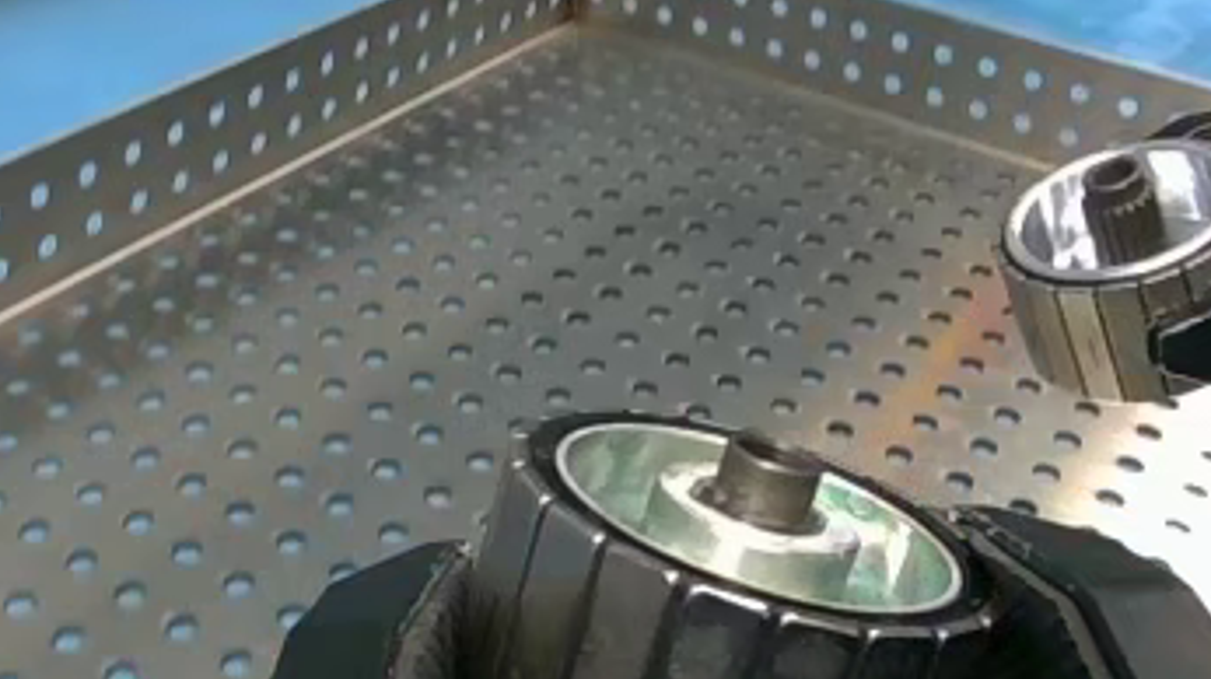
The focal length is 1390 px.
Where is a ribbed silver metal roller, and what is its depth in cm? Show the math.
Position in the image: (1125, 236)
Opposite edges: (1055, 383), (1175, 142)
Size in pixels = √((1175 − 1055)² + (383 − 142)²) = 269 px
Physical size ≈ 3.7 cm
Distance = focal length × physical size ÷ size in pixels = 1390 × 3.7 ÷ 269 = 19.1 cm
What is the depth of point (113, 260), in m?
0.366
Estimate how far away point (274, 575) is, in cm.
27.5
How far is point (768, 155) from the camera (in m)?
0.431
